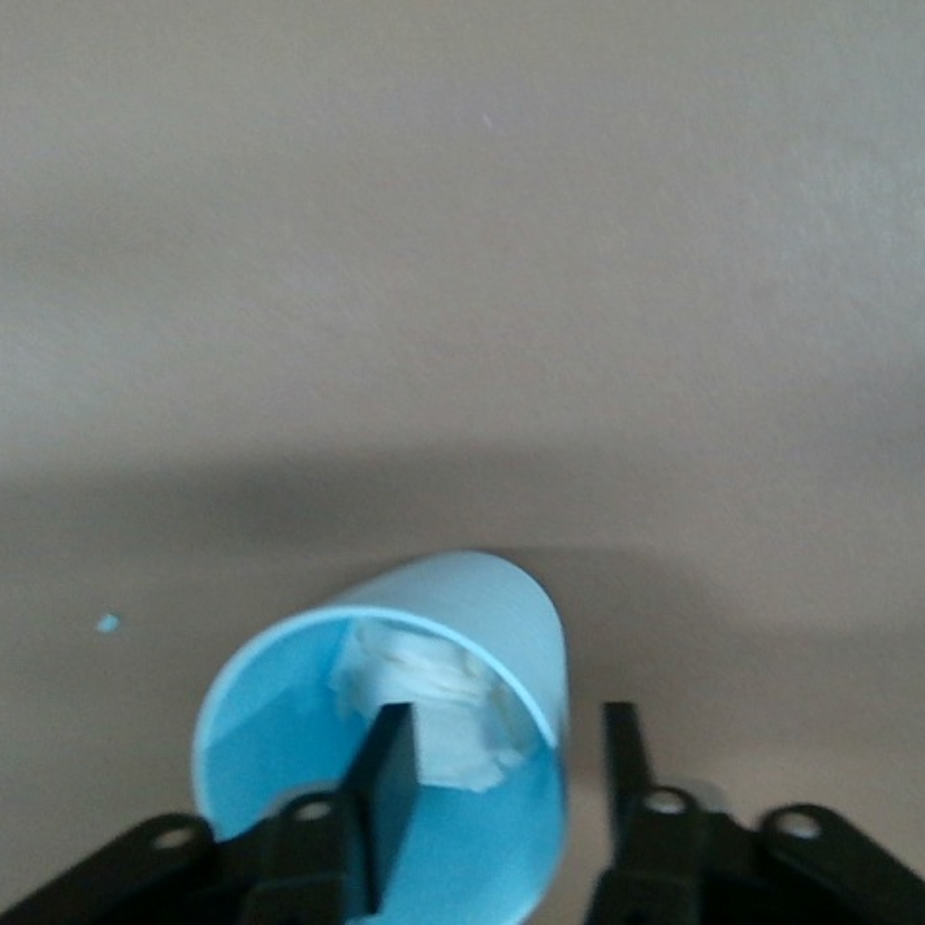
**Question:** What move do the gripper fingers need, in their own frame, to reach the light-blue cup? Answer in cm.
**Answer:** 0.6 left, 2.6 down, 0.3 back

